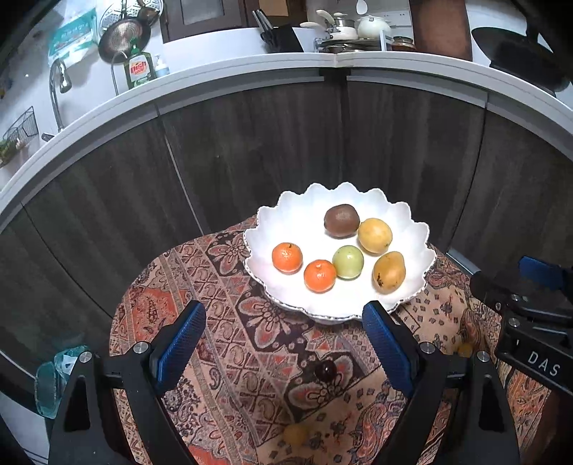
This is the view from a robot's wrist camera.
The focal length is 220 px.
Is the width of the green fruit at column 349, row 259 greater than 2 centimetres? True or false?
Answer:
true
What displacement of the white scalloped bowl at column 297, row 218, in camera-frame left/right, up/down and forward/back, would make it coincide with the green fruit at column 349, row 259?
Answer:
right by 6.7 centimetres, down by 6.7 centimetres and back by 10.2 centimetres
